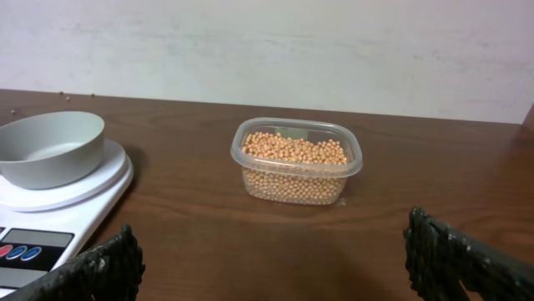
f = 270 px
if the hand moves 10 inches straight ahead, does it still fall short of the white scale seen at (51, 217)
No.
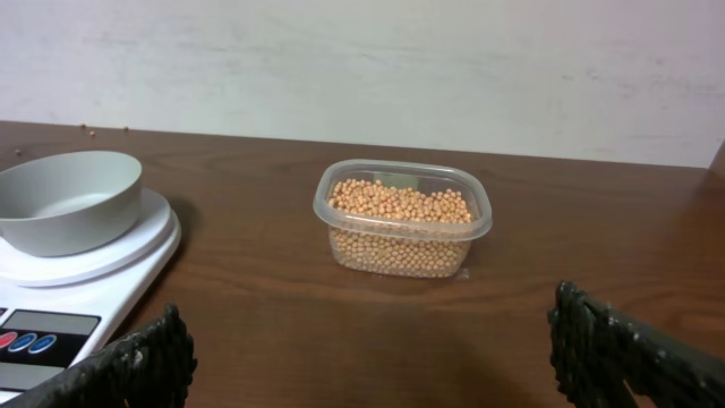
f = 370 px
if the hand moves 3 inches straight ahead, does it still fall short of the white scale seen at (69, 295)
Yes.
